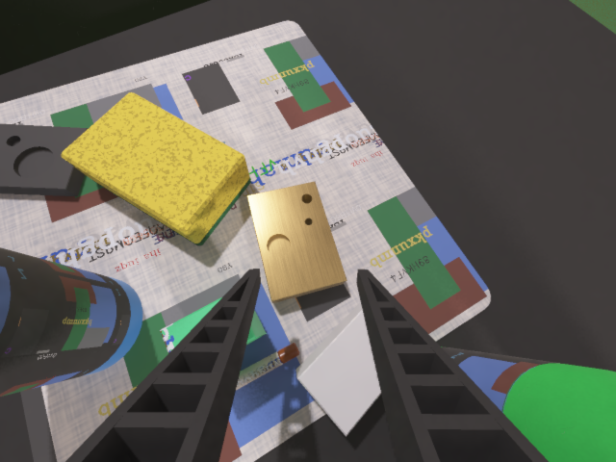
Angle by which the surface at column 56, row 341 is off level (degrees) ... 90°
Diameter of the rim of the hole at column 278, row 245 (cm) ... 1.6 centimeters
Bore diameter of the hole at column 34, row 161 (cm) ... 2.8 centimeters
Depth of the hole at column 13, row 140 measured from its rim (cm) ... 0.5 centimeters
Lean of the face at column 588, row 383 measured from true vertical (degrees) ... 22°
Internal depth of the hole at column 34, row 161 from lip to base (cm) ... 0.4 centimeters
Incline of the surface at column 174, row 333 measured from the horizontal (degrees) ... 0°
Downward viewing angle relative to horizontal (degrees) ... 70°
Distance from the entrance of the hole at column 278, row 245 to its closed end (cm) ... 0.4 centimeters
